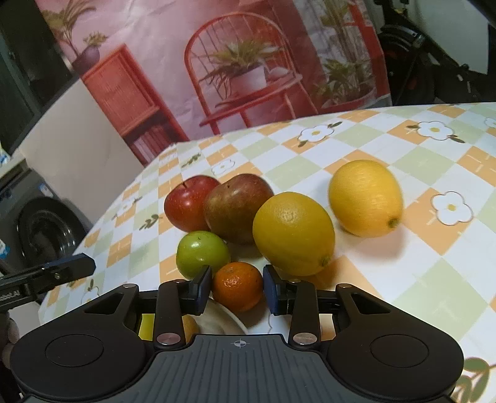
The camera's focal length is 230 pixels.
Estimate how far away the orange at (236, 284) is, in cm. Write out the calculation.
True span ≈ 3.1 cm
Endpoints: (217, 271), (259, 299)
Span in the image = √((259 - 217)² + (299 - 271)²) = 50 px
Depth = focal length × true span / span in the image = 230 × 3.1 / 50 = 14.3 cm
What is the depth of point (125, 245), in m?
0.338
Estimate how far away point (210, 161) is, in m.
0.415
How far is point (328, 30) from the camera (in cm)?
68.4
